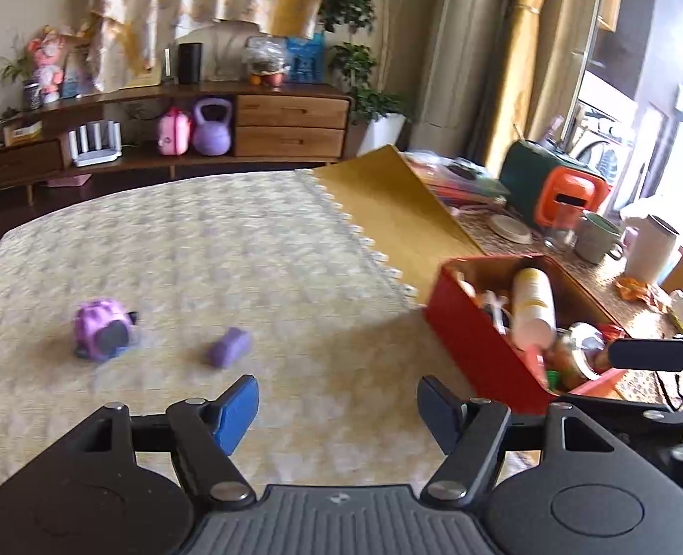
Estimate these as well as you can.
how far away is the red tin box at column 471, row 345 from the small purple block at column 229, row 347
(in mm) 209 mm
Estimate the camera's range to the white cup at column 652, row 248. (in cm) 49.9 cm
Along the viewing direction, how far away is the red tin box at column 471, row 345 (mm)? 312 mm
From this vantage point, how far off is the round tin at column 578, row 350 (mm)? 303 mm
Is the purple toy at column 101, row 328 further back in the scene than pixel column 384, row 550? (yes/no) yes
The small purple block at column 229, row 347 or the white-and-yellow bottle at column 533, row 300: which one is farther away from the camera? the white-and-yellow bottle
